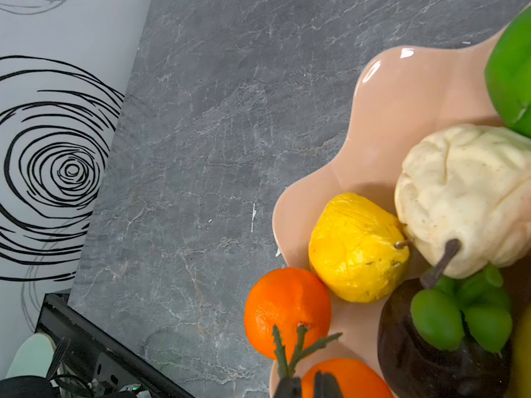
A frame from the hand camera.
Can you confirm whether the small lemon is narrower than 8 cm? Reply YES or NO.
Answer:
YES.
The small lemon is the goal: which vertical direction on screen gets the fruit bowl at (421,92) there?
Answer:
Down.
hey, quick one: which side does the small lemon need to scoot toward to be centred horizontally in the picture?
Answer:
Left.
